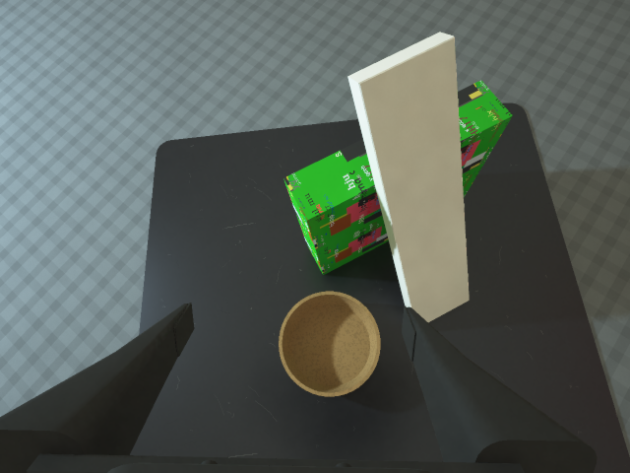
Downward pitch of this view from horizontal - 69°
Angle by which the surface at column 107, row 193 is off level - 0°
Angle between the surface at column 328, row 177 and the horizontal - 0°
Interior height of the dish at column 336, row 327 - 2 centimeters
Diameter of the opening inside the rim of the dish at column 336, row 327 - 7 centimeters
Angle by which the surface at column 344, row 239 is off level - 90°
